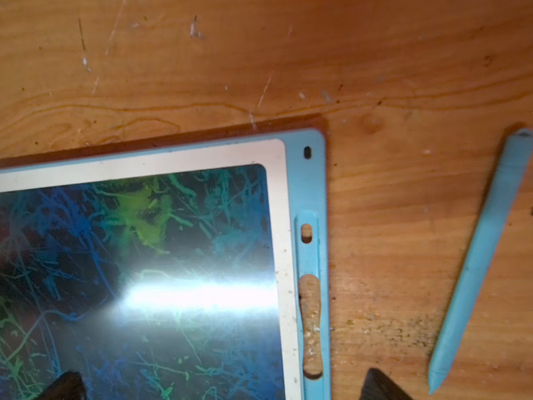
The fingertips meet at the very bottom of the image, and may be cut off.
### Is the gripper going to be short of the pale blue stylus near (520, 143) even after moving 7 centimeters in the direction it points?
No.

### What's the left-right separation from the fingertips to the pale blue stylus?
10.9 centimeters to the right or so.

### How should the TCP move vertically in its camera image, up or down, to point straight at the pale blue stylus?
Up, in its own frame.

